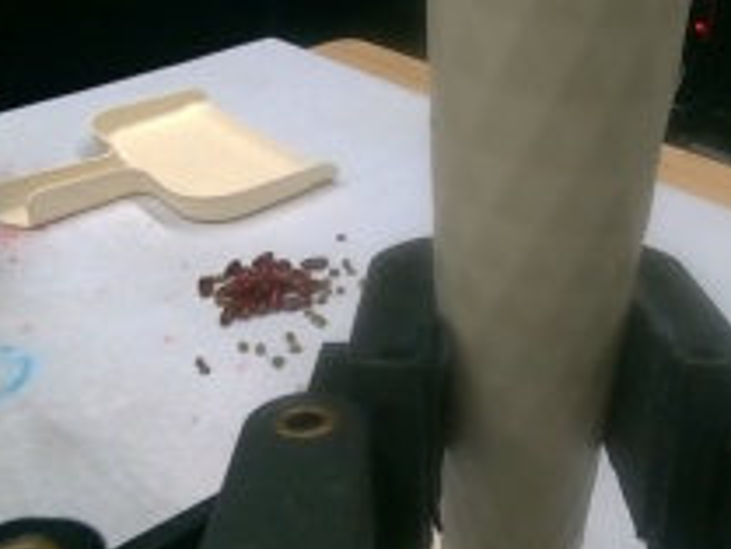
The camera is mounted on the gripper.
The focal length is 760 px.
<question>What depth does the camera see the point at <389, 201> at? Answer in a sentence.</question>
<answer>The point at <389, 201> sits about 48.7 centimeters away.</answer>
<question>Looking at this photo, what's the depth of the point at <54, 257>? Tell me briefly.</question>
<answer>Roughly 44.4 centimeters from the viewpoint.</answer>
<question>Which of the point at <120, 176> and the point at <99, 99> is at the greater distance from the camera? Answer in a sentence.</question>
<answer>The point at <99, 99> is the more distant one.</answer>
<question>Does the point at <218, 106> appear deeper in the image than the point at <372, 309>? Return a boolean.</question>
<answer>True</answer>
